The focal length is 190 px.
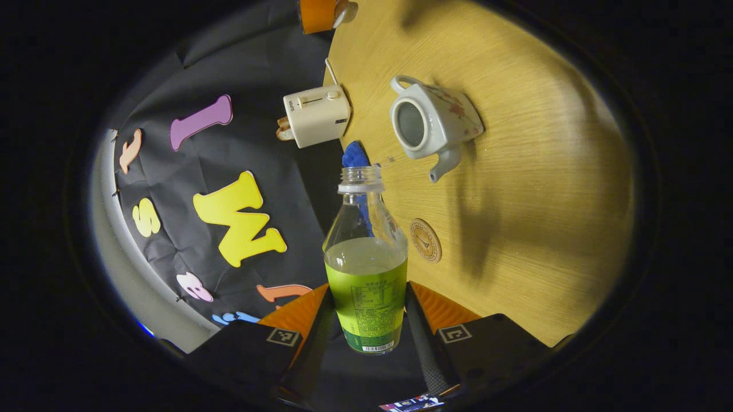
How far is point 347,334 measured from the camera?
4.59 inches

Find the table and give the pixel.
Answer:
(543, 189)

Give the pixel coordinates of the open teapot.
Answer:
(431, 121)

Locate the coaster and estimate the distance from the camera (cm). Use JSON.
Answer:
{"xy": [425, 241], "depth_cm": 28.0}

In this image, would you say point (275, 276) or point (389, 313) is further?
point (275, 276)

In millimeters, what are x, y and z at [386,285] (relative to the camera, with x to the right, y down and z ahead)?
(13, 51, 100)

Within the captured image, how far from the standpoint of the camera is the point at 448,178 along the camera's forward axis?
187mm

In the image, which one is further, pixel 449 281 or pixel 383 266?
pixel 449 281

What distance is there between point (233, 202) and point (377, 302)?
24.59 inches

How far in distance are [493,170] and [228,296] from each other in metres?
1.022

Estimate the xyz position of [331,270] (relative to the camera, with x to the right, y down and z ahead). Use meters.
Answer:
(-0.021, 0.042, 0.105)

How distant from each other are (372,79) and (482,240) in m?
0.318

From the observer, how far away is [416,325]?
83mm

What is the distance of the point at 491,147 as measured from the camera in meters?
0.115

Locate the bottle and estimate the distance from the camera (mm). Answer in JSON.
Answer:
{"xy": [366, 269], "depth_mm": 97}

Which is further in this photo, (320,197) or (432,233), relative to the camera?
(320,197)

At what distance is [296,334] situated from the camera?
0.062 meters

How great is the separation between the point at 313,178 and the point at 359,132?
0.257 m

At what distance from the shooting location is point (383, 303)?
0.332 ft

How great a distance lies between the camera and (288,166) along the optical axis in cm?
54.6

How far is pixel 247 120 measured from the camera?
466 millimetres
